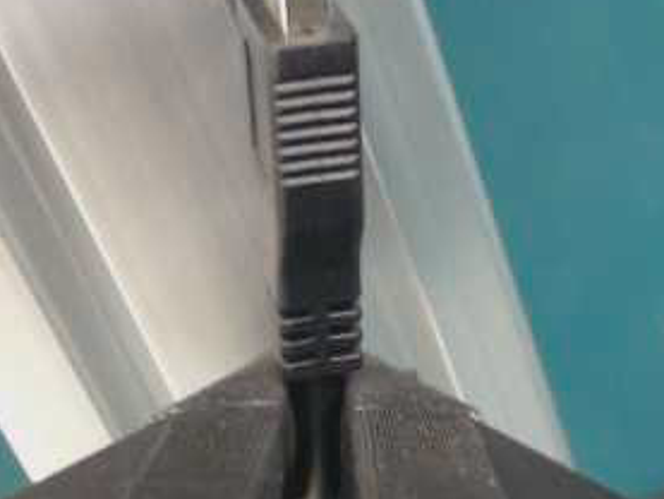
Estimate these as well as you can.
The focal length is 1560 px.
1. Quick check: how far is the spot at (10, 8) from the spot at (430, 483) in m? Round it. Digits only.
0.08
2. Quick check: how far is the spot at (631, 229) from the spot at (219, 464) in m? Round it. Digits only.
0.12
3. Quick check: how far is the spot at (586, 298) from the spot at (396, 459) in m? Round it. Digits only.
0.11
